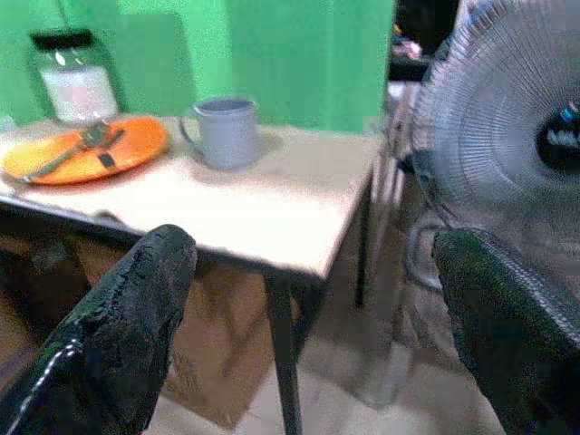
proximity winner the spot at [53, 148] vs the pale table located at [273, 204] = the pale table located at [273, 204]
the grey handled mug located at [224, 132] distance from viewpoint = 47.2 cm
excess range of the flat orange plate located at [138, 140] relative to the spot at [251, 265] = 23.7 cm
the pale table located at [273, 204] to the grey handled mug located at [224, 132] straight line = 12.4 cm
